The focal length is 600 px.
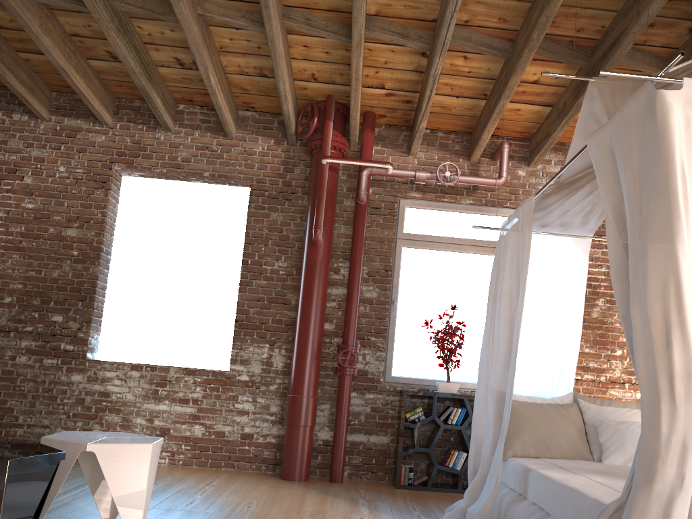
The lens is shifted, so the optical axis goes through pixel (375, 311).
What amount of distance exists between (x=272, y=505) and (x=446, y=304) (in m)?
2.55

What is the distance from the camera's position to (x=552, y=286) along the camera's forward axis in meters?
4.38

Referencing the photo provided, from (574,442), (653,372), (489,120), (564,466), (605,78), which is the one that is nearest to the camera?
(653,372)

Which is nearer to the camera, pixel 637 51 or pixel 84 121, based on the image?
pixel 637 51

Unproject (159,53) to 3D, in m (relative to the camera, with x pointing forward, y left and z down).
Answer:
(4.88, 1.78, -2.11)

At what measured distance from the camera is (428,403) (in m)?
5.51

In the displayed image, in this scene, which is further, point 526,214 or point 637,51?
point 637,51

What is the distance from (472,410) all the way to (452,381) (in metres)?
0.32

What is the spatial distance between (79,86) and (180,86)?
0.83 meters

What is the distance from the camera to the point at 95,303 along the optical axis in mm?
5501

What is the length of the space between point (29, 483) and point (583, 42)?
436 centimetres

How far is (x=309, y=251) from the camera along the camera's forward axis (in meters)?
5.32

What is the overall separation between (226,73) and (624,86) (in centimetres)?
336

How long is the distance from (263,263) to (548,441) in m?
3.06

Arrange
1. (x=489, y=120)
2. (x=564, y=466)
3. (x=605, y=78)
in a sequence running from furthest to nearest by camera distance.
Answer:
(x=489, y=120) → (x=564, y=466) → (x=605, y=78)

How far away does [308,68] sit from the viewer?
4933 millimetres

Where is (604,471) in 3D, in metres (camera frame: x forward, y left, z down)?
(3.38, -1.30, 0.91)

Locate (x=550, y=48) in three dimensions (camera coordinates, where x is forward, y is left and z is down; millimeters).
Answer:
(4298, -1252, -1890)

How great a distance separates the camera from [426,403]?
217 inches

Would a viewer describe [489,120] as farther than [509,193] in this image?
No

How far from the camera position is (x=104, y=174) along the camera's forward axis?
561 cm

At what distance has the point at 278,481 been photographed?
501cm

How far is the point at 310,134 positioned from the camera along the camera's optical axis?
5.35 m
